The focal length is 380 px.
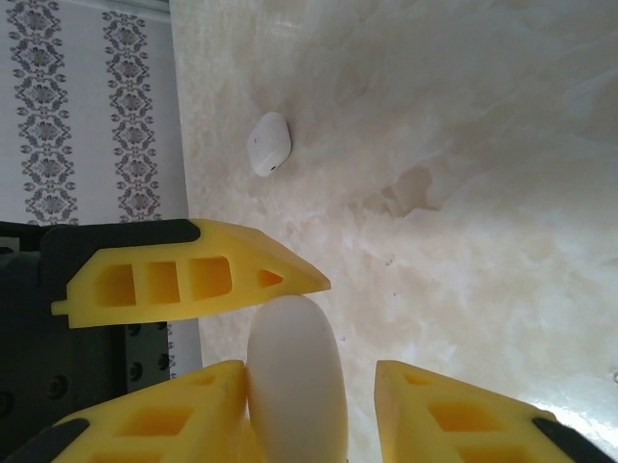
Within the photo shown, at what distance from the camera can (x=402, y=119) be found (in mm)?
219

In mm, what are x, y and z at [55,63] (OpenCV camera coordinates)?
(-420, -286, 621)

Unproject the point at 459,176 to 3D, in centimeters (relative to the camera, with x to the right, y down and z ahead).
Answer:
(7.5, -3.0, 19.0)

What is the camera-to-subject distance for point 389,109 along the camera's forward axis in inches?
8.94

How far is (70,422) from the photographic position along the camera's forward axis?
0.208ft

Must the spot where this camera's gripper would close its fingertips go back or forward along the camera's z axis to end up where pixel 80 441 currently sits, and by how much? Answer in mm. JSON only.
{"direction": "back", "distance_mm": 35}

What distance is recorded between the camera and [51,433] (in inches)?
2.37

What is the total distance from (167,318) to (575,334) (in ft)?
0.50

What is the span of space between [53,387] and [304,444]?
7.8 cm

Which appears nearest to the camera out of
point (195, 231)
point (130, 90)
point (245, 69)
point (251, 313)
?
point (195, 231)

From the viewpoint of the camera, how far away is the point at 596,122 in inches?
5.43

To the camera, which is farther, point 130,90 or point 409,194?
point 130,90

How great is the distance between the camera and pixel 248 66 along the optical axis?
1.294 ft

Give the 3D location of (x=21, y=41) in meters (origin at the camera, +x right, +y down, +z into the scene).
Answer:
(-0.457, -0.308, 0.599)

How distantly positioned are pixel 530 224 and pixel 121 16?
0.78 meters

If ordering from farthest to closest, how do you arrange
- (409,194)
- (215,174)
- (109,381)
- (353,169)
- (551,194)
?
(215,174), (353,169), (409,194), (551,194), (109,381)

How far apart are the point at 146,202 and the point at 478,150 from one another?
63.4cm

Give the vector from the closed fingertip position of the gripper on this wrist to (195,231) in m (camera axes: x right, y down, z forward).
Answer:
(-0.030, -0.036, 0.004)

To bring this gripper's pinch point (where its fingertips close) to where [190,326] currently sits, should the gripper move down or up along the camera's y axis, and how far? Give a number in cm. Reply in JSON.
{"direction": "down", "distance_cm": 13.7}

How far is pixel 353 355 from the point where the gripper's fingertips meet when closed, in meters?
0.20

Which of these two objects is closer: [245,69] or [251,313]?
[245,69]

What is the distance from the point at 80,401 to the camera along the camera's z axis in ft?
0.37

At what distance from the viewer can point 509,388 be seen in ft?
0.58

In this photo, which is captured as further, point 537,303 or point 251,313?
point 251,313

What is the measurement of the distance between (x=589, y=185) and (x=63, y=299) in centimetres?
17.8

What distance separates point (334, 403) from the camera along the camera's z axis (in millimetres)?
79

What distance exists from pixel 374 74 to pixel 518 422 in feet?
0.71
